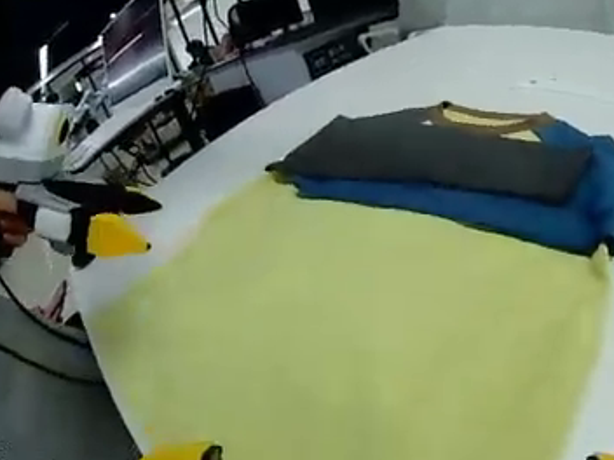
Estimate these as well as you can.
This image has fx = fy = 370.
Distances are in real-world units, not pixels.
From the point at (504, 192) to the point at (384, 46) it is 2.32 m.
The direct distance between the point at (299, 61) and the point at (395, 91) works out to 1.78 m.
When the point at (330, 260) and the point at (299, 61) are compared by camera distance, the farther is the point at (299, 61).
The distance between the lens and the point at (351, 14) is 2.56 m.
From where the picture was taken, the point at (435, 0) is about 1.83 m away.
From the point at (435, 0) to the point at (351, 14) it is 0.89 m.
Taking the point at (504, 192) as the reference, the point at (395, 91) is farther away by 0.29 m.
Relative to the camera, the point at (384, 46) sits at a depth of 2.20 m.
